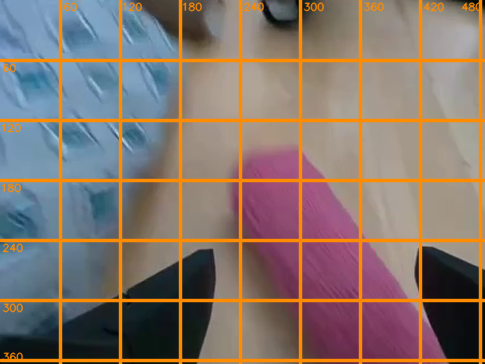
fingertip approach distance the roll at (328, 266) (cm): 1.3
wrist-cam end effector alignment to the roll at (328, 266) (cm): right: 0.6, down: 0.9
